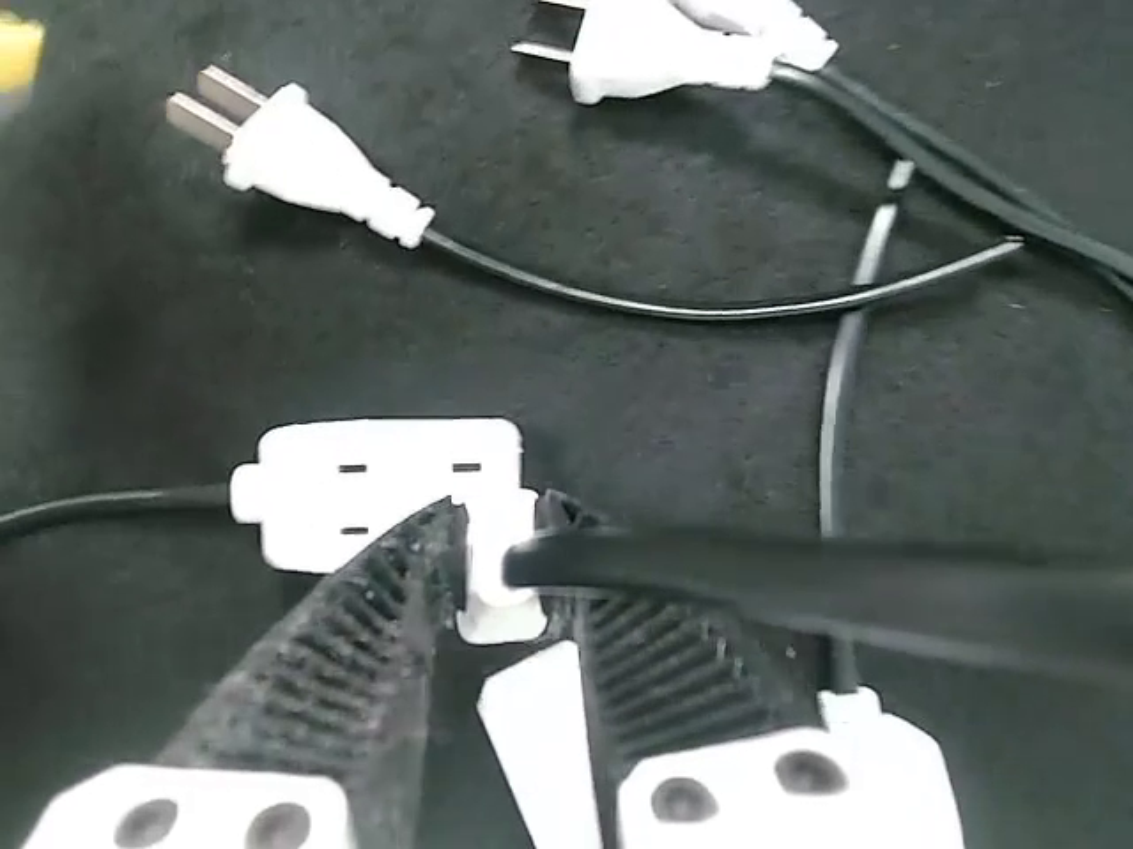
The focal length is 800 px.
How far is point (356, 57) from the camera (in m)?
0.176
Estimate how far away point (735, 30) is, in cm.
17.4
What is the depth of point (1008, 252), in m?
0.183
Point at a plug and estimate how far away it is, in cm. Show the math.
Location: (639, 48)
Endpoints: (516, 52), (770, 52)
Apparent span = 770 - 516 = 254 px
Physical span ≈ 5.5 cm
Depth = focal length × physical span / apparent span = 800 × 5.5 / 254 = 17.3 cm
